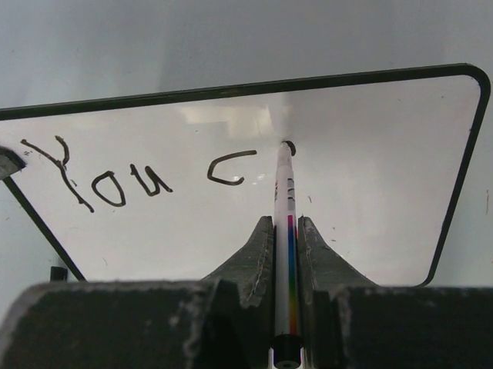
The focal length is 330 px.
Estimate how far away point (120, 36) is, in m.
0.38
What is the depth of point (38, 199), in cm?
21.4
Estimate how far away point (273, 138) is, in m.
0.20
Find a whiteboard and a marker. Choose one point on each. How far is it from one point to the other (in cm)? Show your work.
Whiteboard: at (380, 127), depth ≈ 19.3 cm
Marker: at (287, 341), depth ≈ 8.5 cm
Offset across the image ≈ 9.2 cm
Depth offset = 19.3 - 8.5 = 10.8 cm
Straight-line distance = √(offset across the image² + depth offset²) = √(9.2² + 10.8²) = 14.2 cm
